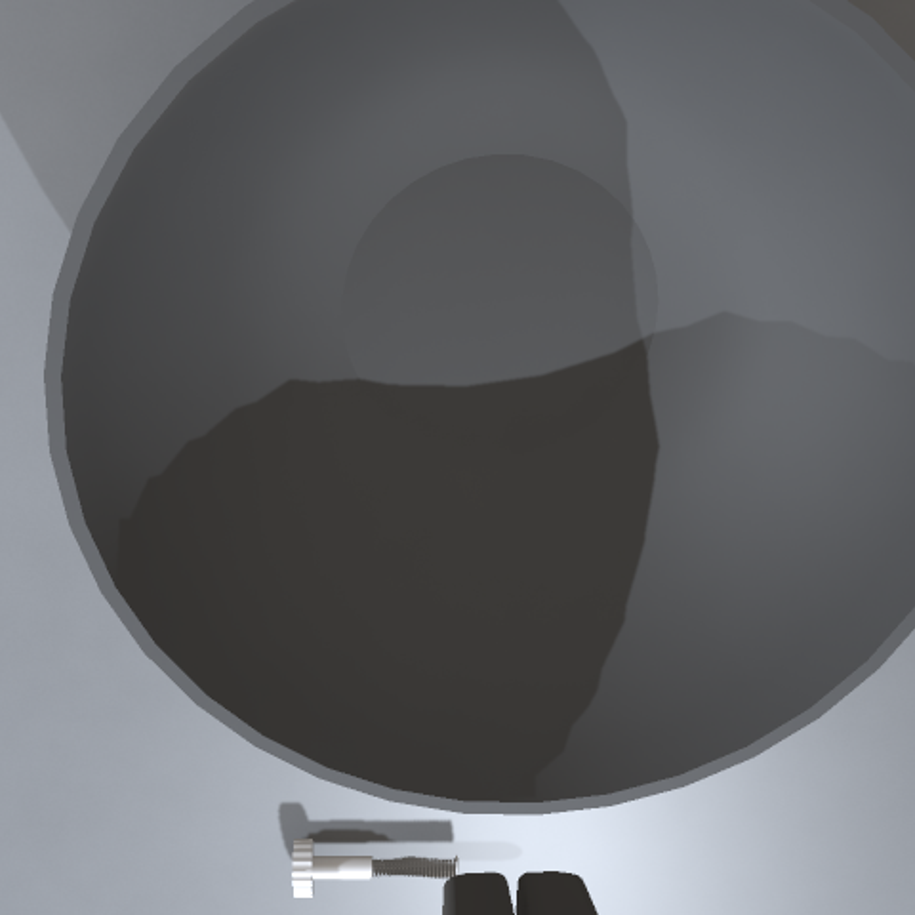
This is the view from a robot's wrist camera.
- Would the gripper have to move left or right to meet the bowl seen at (532, 384)?
[A] left
[B] right
- B
- How far from the tips of my gripper is the bolt seen at (359, 868)?
[A] 226 mm
[B] 117 mm
- A
- Hey, is pixel (197, 828) within 100 mm of your fingertips right now?
[A] Yes
[B] No
- B
- From the fingertips, how far forward (along the gripper axis) is the bowl seen at (532, 384)?
[A] 99 mm
[B] 322 mm
[C] 178 mm
[D] 583 mm
- C
